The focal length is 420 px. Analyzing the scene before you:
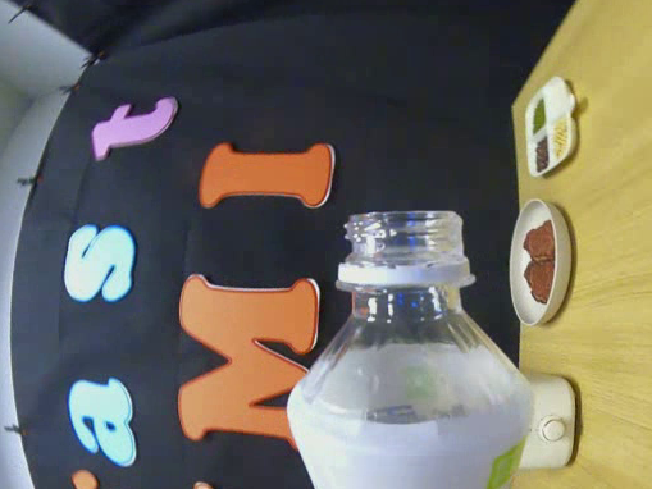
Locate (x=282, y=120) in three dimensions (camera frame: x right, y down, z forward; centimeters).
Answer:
(-10.6, -31.7, 89.8)

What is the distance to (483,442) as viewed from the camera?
0.230 ft

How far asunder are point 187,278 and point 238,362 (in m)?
0.224

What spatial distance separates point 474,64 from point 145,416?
1.143m

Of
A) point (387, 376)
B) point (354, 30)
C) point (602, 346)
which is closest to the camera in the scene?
point (387, 376)

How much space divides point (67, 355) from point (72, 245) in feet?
0.990

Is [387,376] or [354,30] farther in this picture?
[354,30]

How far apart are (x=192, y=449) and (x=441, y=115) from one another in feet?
3.074

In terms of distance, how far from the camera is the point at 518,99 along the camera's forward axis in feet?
2.630

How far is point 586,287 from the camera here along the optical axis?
0.419 metres

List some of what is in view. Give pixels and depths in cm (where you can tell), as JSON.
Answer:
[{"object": "clear plastic bottle", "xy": [411, 438]}, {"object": "divided snack dish", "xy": [551, 126], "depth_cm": 54.7}]

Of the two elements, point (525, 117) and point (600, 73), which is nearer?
point (600, 73)

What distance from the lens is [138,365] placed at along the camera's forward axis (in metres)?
0.802

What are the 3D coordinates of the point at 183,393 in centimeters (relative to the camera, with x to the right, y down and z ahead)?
(-30.0, 32.0, 76.4)

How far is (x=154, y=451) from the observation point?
0.747 m

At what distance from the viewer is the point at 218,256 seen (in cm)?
82.7

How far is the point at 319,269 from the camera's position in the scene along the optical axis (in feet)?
2.560

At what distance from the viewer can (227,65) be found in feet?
3.248
